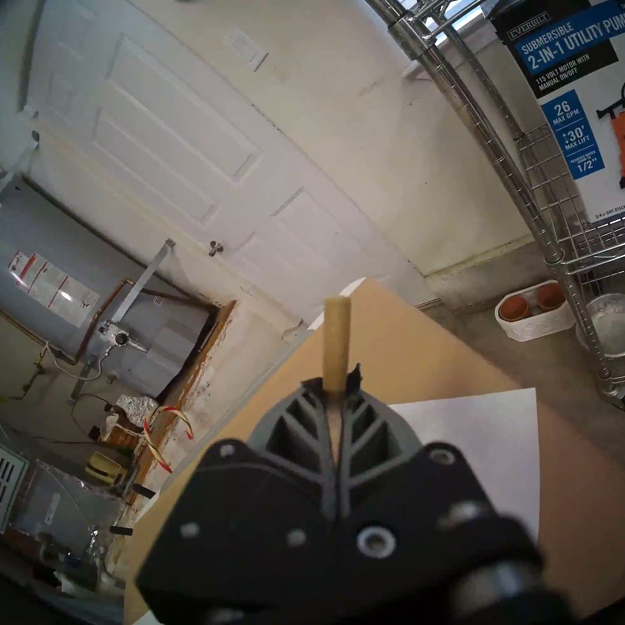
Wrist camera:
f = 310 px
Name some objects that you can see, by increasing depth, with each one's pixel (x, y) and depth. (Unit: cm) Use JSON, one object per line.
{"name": "white paper sheet", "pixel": [496, 434], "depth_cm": 18.8}
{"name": "white door", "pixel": [106, 77], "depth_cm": 89.7}
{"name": "white planter", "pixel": [541, 323], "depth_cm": 93.0}
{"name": "terracotta pot", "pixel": [550, 296], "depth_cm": 93.7}
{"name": "terracotta pot", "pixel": [515, 307], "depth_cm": 102.4}

